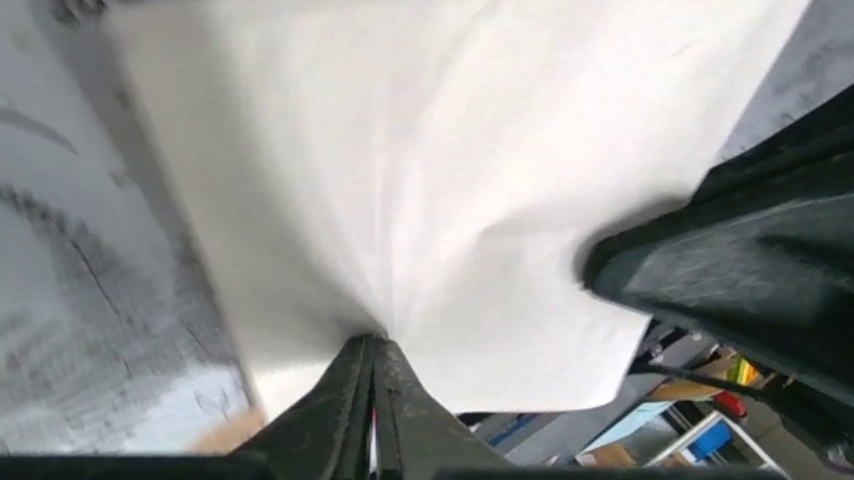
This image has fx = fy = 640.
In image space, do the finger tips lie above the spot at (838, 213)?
No.
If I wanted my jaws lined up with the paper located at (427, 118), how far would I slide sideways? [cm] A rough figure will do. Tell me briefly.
Looks like 1 cm right.
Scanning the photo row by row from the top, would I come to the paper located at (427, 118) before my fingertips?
Yes.
